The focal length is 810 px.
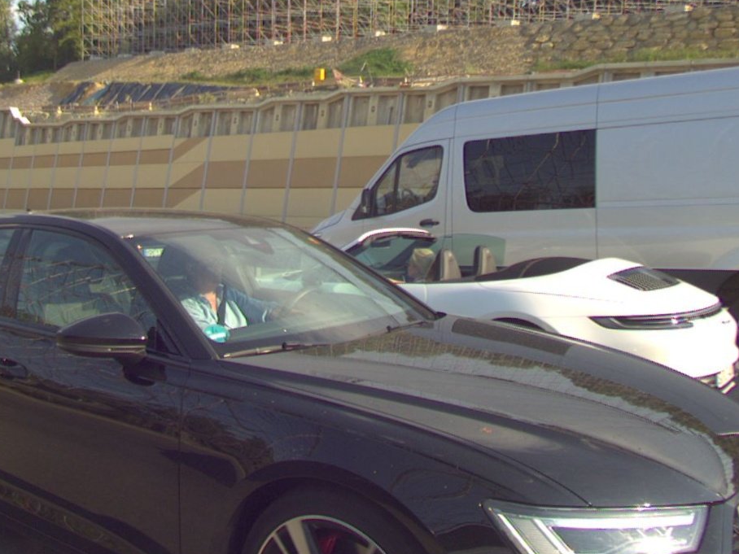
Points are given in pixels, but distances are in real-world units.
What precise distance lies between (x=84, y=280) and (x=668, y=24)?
241 feet

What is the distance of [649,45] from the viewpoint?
228 feet

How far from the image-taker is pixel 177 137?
75932mm

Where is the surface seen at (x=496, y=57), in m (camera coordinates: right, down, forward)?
(11.31, -19.46, 75.37)

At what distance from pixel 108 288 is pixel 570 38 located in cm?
7464

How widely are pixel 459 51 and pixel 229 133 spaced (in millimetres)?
23341

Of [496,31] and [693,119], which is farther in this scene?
[496,31]

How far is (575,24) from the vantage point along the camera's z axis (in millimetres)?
75017

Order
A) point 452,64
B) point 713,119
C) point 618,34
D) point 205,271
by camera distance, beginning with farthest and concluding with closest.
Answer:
point 452,64, point 618,34, point 713,119, point 205,271

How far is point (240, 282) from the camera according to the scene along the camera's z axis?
4280 millimetres

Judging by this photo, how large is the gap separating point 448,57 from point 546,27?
29.5 feet

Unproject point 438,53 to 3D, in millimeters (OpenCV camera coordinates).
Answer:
(6518, -21148, 79563)

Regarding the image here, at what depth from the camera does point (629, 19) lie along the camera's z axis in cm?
7203

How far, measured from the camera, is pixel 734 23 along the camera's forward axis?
67228mm

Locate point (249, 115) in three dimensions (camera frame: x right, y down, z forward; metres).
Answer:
(-10.86, -14.12, 72.05)

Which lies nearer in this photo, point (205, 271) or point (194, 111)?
point (205, 271)

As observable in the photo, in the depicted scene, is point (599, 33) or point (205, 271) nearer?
point (205, 271)

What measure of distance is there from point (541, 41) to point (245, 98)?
27147 mm

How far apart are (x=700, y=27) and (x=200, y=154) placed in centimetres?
4274

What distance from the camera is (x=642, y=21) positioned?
235 ft

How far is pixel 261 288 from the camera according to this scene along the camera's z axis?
14.2 feet

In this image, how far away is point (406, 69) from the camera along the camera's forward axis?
3102 inches

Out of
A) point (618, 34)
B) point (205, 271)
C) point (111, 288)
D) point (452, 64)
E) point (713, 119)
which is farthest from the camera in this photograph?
point (452, 64)
